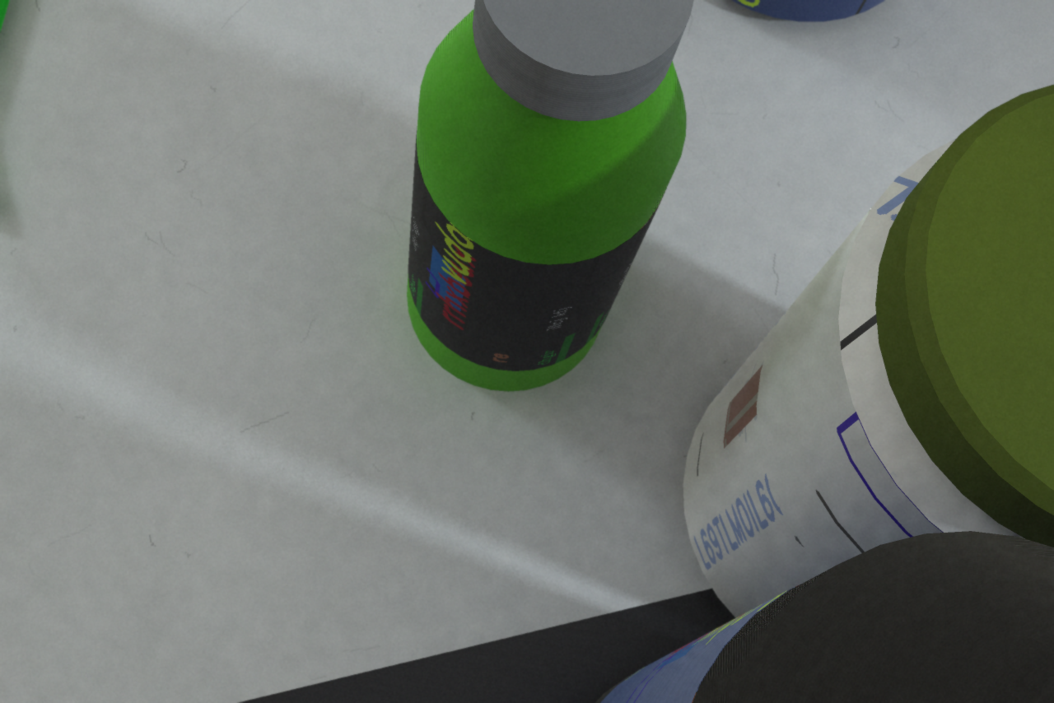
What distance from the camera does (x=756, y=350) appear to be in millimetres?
258

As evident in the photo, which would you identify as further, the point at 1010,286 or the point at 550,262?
the point at 550,262

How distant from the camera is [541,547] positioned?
0.291 m

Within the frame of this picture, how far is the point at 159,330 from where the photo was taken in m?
0.297

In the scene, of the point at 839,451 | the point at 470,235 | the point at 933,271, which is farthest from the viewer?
the point at 470,235

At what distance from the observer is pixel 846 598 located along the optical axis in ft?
0.480

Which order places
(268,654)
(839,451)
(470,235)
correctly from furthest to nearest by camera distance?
(268,654) > (470,235) > (839,451)

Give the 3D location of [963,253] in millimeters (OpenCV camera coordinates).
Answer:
(56, -13, 177)

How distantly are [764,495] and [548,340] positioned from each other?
56mm

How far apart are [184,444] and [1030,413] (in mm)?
179

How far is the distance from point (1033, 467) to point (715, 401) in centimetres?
12.0

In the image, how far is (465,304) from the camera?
25.8 cm

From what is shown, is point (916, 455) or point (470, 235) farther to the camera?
point (470, 235)

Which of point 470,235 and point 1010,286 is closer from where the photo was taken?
point 1010,286

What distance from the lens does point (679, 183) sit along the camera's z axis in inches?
12.63

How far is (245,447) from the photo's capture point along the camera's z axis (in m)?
0.291

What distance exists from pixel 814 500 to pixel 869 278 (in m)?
0.040

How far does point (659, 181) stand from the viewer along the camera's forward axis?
8.72 inches

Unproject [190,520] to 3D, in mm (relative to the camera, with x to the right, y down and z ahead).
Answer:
(-69, 35, 285)

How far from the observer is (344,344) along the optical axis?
0.985 feet

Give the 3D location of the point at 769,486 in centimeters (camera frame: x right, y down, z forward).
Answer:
(4.1, 2.3, 23.2)

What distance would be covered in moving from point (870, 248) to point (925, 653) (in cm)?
7.9

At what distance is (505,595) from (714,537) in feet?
0.152
